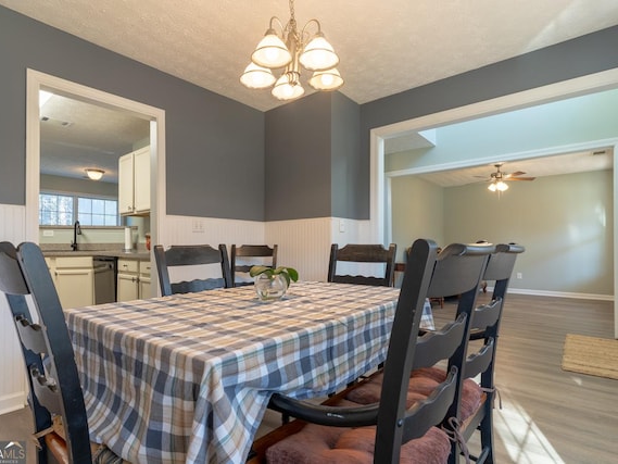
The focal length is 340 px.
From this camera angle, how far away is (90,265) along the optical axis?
3.62 metres

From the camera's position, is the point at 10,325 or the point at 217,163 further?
the point at 217,163

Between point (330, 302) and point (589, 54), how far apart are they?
101 inches

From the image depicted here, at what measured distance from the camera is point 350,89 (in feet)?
10.4

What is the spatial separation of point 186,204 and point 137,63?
1.16 m

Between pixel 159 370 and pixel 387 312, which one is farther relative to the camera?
pixel 387 312

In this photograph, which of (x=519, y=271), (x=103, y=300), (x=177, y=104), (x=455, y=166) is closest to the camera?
(x=177, y=104)

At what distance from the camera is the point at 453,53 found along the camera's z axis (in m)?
2.57

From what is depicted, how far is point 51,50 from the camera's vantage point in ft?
7.27

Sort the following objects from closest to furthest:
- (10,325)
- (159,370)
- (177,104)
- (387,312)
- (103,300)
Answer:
(159,370)
(387,312)
(10,325)
(177,104)
(103,300)

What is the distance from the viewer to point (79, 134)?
4.19 metres

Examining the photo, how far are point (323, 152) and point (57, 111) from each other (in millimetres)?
2778

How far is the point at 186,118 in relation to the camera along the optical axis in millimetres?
2998

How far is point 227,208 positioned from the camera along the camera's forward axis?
11.0 feet

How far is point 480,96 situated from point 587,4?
2.68ft

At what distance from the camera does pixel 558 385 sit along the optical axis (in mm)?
2391

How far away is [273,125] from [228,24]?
146 centimetres

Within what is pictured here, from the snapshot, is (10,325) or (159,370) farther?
(10,325)

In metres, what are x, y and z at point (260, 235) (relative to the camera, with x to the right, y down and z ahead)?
(-0.53, 0.04, 3.68)

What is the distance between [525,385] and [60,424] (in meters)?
2.69

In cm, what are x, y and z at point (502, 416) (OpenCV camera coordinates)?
(111, 106, 197)

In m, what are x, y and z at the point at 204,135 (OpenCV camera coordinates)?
(-0.97, -0.90, 3.14)

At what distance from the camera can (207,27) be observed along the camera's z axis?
2231 millimetres
